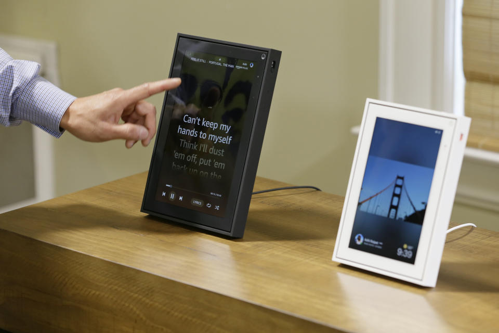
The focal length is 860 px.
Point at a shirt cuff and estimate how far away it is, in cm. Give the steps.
Position in the image: (43, 105)
Endpoints: (26, 86), (63, 132)
Apparent span = sqrt((63 - 26)^2 + (132 - 86)^2) = 59 px
Actual span ≈ 8.1 cm
Distance from the camera = focal length * actual span / apparent span = 860 * 8.1 / 59 = 118.1 cm
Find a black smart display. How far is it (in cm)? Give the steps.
Position in the image: (211, 133)
Endpoints: (191, 224), (230, 43)
Apparent span = sqrt((230 - 191)^2 + (224 - 43)^2) = 185 px
Actual span ≈ 25.1 cm
Distance from the camera = focal length * actual span / apparent span = 860 * 25.1 / 185 = 116.7 cm
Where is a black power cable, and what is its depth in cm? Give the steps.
Position in the image: (285, 188)
Endpoints: (251, 193), (322, 190)
Apparent span = sqrt((322 - 251)^2 + (193 - 190)^2) = 71 px
Actual span ≈ 11.2 cm
Distance from the camera = focal length * actual span / apparent span = 860 * 11.2 / 71 = 135.7 cm
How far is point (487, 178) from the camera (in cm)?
166.4
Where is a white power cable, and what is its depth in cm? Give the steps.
Position in the image: (461, 227)
Endpoints: (447, 230), (474, 223)
Apparent span = sqrt((474 - 447)^2 + (230 - 223)^2) = 28 px
Actual span ≈ 4.0 cm
Distance from the camera = focal length * actual span / apparent span = 860 * 4.0 / 28 = 122.9 cm
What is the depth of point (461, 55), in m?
1.688
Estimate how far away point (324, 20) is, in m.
1.782
